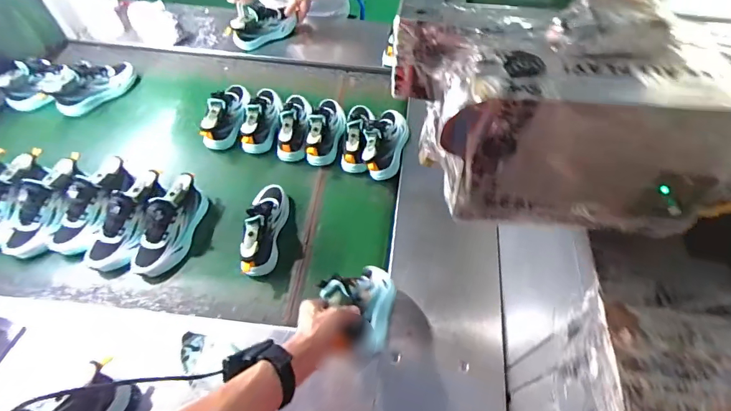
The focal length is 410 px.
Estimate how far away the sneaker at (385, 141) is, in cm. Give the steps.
Opposite edges: (393, 109), (374, 180)
Actual span across the line of sight ≈ 19.2 cm
Span in the image = √((393 - 374)² + (180 - 109)²) = 73 px
Distance from the camera = focal length · actual span / span in the image = 410 · 19.2 / 73 = 107.8 cm
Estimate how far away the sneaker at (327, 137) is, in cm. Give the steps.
Opposite edges: (328, 98), (322, 167)
Actual span across the line of sight ≈ 18.3 cm
Span in the image = √((328 - 322)² + (167 - 98)²) = 69 px
Distance from the camera = focal length · actual span / span in the image = 410 · 18.3 / 69 = 108.7 cm
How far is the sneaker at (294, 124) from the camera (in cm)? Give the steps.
Opposite edges: (298, 95), (288, 162)
Actual span across the line of sight ≈ 18.1 cm
Span in the image = √((298 - 288)² + (162 - 95)²) = 68 px
Distance from the camera = focal length · actual span / span in the image = 410 · 18.1 / 68 = 109.1 cm
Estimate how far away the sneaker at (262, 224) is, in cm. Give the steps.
Opposite edges: (275, 184), (250, 277)
Actual span across the line of sight ≈ 21.5 cm
Span in the image = √((275 - 250)² + (277 - 184)²) = 96 px
Distance from the camera = focal length · actual span / span in the image = 410 · 21.5 / 96 = 91.8 cm
